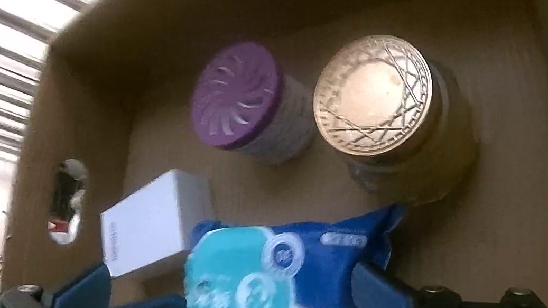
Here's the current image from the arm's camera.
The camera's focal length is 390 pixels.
(1) If the wrist rolled 180 degrees so the camera is upside down, would the teal wipes pack at <268, 294> show up to the right or left of the gold-lidded jar at <391, 110>?
Solution: Right
(2) Would a depth camera at this viewpoint give the purple-lidded jar at <248, 107> a lesser depth reading than the gold-lidded jar at <391, 110>?
Solution: No
(3) Adding atmospheric haze in post, where far objects fade toward gray, which of the gold-lidded jar at <391, 110> or the purple-lidded jar at <248, 107> would keep more of its original color?
Solution: The gold-lidded jar
(4) Using clock directions with 12 straight ahead, is the white box at <148, 229> nearer 3 o'clock or 9 o'clock for someone in front of the camera facing it?
Solution: 3 o'clock
(5) Someone sharing the camera's viewpoint is told to glance toward the gold-lidded jar at <391, 110>. With 12 o'clock straight ahead, should they glance nearer 9 o'clock or 3 o'clock?
Solution: 3 o'clock
